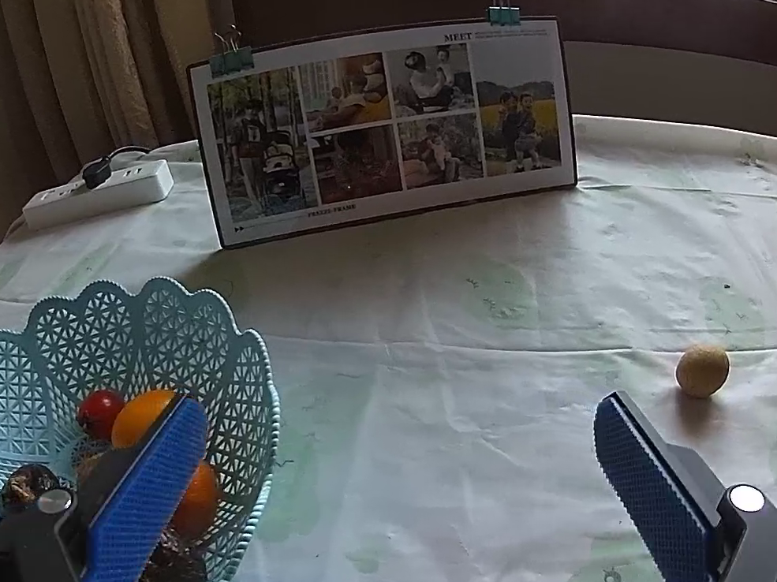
### Turning the image 90 degrees clockwise, in which half would the white power strip land, bottom or top?
(A) bottom
(B) top
B

### Which side of centre would the red tomato-like fruit @ (96, 413) appear on in a copy of this photo wrongly mirrored left-to-right twice, right or left?
(A) left
(B) right
A

